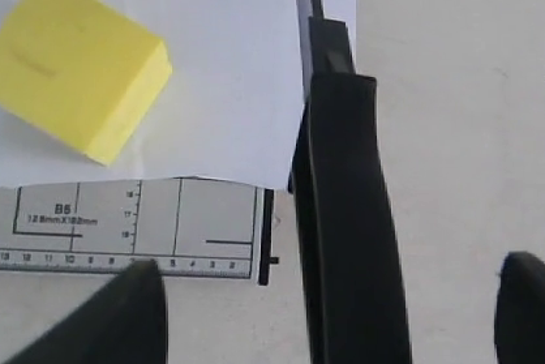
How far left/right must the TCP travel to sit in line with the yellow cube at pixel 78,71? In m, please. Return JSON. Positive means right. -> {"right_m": -0.107}
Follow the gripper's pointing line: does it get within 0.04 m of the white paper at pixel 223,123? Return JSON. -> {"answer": false}
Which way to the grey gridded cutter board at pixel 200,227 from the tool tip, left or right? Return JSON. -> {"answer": "left"}
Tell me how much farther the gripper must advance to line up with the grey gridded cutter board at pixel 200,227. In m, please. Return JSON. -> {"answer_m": 0.193}
